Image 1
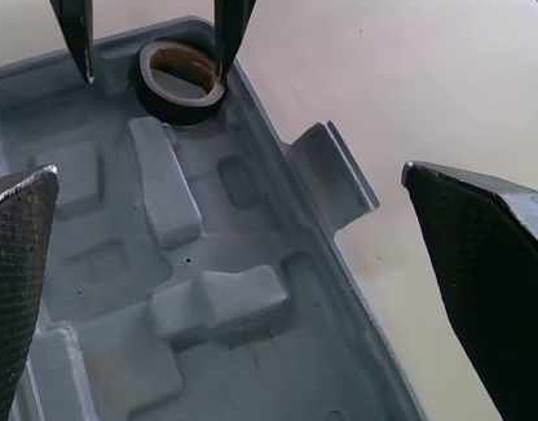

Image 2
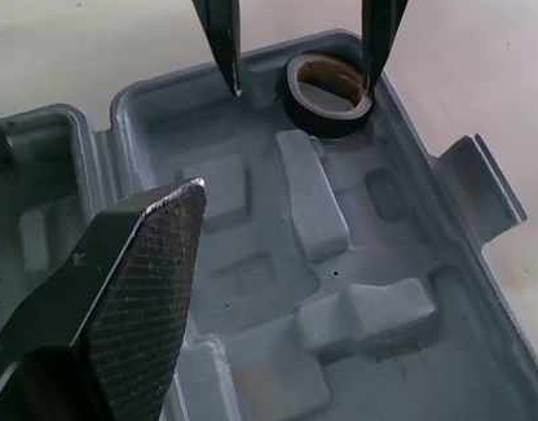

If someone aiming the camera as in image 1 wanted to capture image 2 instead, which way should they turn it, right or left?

left

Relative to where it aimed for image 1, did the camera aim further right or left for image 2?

left

